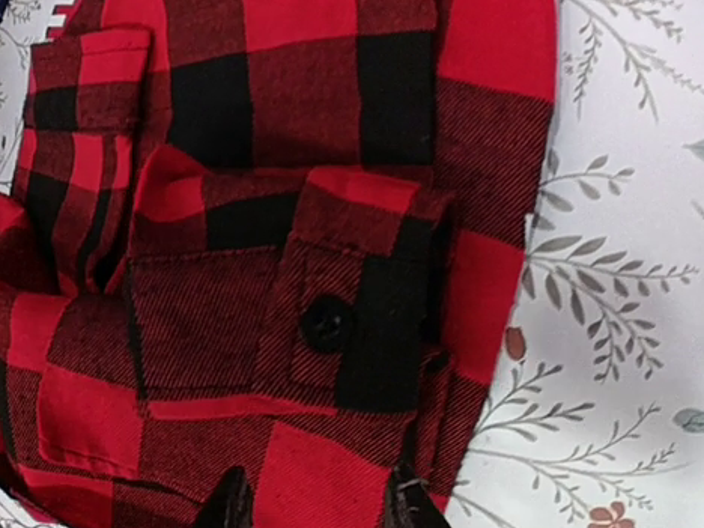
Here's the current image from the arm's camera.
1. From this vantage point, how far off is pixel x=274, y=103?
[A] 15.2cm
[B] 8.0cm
A
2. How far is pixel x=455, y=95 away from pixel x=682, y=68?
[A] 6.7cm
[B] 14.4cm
A
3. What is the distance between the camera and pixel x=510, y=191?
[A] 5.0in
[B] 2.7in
A
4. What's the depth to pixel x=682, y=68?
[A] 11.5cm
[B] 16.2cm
A
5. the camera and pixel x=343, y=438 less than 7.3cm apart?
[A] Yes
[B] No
B
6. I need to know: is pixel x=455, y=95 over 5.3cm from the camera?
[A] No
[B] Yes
B
